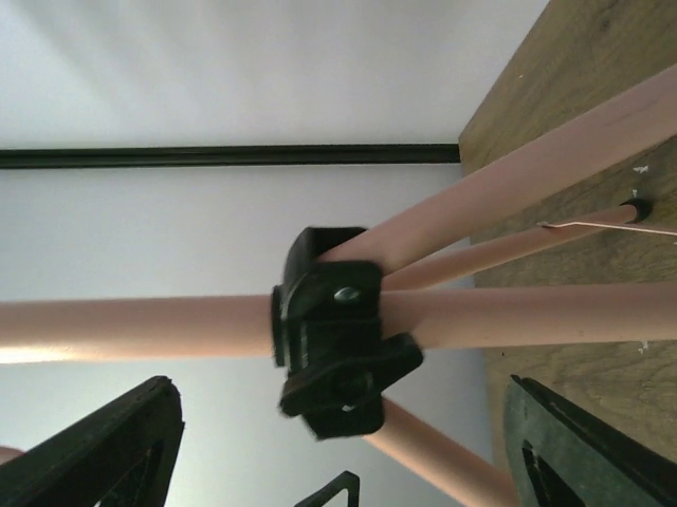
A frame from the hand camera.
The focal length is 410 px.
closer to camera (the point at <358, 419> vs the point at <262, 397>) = point at <358, 419>
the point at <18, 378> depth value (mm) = 698
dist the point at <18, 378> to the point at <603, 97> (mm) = 925
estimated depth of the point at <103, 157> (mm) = 774
